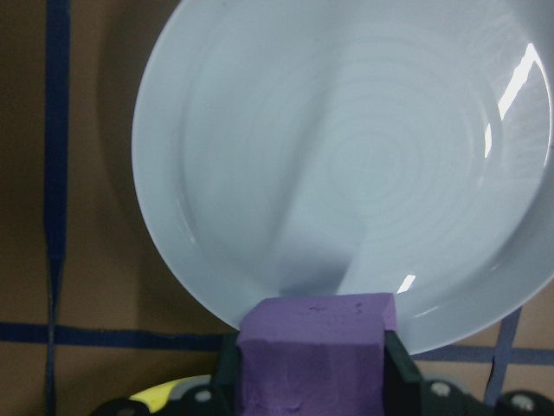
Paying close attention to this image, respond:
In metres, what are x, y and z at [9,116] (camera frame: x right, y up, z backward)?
(-0.123, 0.041, -0.180)

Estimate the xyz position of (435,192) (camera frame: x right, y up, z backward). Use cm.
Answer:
(7.9, 0.7, -20.4)

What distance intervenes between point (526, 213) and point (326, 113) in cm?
11.9

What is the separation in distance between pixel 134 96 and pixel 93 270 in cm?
8.8

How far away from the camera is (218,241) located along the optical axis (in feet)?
0.643

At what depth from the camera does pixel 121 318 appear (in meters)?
0.206

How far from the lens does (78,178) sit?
189 mm

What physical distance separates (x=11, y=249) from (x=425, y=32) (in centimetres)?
22.2

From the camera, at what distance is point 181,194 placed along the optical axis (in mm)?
187

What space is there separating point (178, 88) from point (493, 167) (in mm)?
160

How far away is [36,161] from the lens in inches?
7.31

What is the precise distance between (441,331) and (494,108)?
115 mm

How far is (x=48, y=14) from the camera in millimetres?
173

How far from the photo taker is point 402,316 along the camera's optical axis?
0.213 meters

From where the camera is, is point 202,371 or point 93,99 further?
point 202,371

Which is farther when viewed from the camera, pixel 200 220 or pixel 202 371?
pixel 202 371

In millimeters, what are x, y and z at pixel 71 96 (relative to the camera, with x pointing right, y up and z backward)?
(-95, 50, -181)

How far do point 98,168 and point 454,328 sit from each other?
0.194 m

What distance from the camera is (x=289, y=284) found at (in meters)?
0.205

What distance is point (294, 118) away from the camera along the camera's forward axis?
18.9 cm
